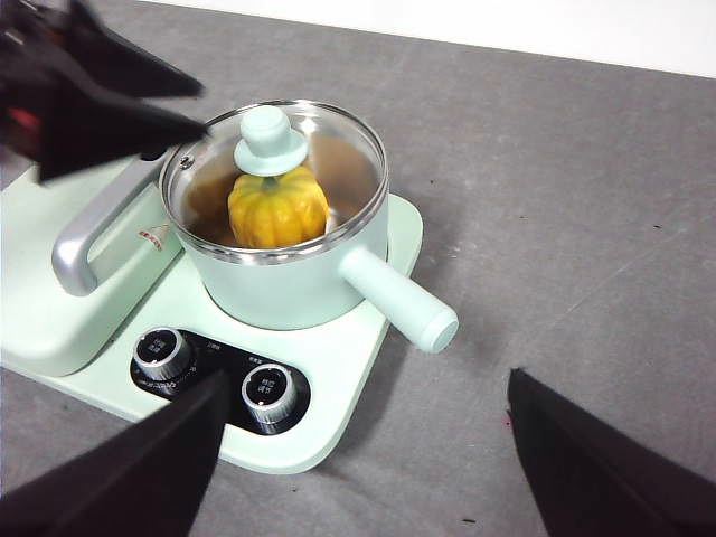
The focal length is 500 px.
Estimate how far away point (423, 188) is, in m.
0.547
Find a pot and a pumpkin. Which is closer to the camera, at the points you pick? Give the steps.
Pot: pixel (299, 285), depth ≈ 33.2 cm
Pumpkin: pixel (276, 212), depth ≈ 38.4 cm
Compare the depths: 33.2 < 38.4
Closer to the camera: pot
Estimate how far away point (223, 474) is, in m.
0.365
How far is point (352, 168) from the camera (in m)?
0.383
